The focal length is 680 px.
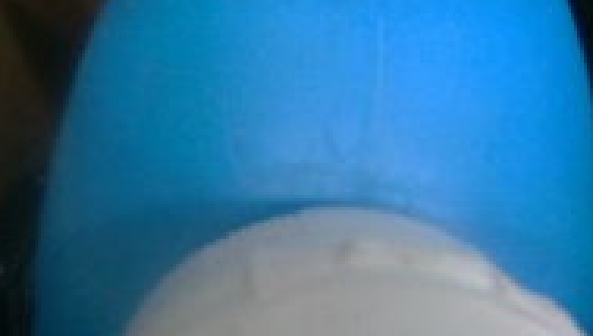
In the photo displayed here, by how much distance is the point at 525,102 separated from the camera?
0.085 m

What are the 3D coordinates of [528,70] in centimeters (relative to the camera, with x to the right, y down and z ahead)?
(2.7, -1.2, 8.5)

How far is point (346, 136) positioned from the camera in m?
0.077

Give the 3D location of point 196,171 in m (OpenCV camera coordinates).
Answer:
(-0.011, 0.000, 0.076)

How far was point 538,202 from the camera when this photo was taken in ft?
0.279

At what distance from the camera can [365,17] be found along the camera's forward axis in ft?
0.260

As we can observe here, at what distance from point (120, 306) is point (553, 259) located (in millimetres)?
52

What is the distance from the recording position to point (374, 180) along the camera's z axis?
0.078 meters

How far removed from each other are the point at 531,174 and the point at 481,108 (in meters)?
0.010

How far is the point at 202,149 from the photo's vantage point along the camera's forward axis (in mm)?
76

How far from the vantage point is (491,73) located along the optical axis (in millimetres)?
83

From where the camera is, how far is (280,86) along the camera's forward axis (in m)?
0.077

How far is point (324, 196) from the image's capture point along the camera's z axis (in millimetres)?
76

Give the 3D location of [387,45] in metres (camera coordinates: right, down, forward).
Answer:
(0.010, -0.014, 0.079)
